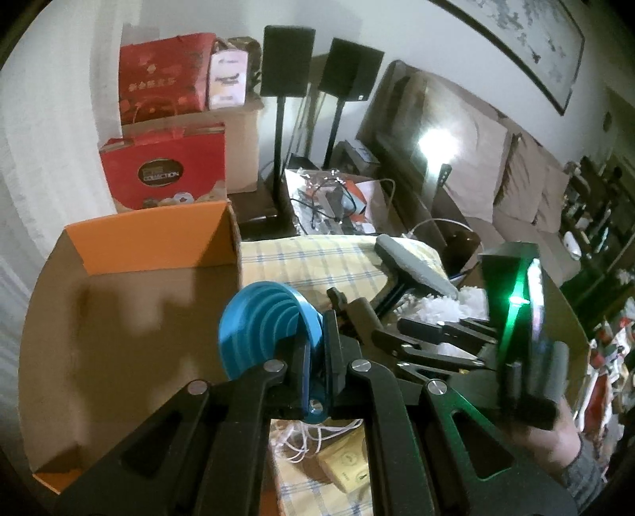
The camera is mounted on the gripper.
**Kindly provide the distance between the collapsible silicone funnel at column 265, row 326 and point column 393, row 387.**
About 8.9 cm

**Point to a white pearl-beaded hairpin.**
No white pearl-beaded hairpin in this image

